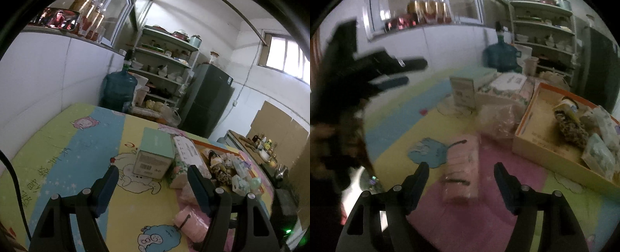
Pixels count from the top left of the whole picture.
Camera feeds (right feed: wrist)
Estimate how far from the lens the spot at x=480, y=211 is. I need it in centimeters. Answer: Estimated at 10.9 centimeters.
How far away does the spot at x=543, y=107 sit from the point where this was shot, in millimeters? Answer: About 214 millimeters.
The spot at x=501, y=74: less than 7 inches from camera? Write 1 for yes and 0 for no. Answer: 0
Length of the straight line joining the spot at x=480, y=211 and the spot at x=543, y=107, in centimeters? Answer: They're about 23.5 centimeters apart.
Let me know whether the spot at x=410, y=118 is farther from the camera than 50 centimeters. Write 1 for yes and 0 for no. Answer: 0
